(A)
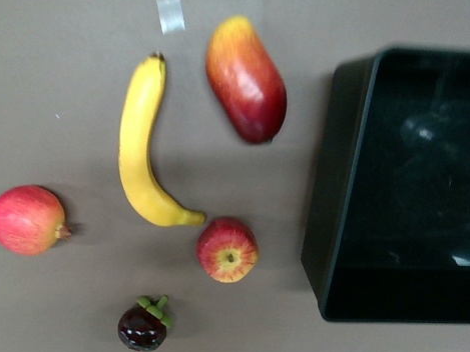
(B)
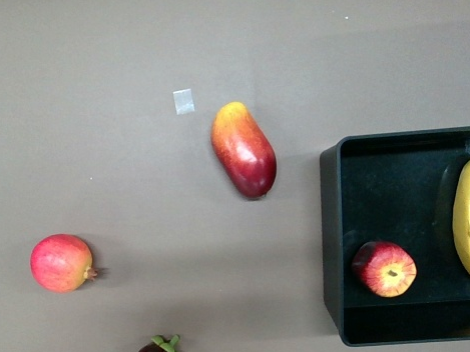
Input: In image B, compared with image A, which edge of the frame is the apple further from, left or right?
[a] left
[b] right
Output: a
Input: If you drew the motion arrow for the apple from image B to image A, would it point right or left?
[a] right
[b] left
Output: b
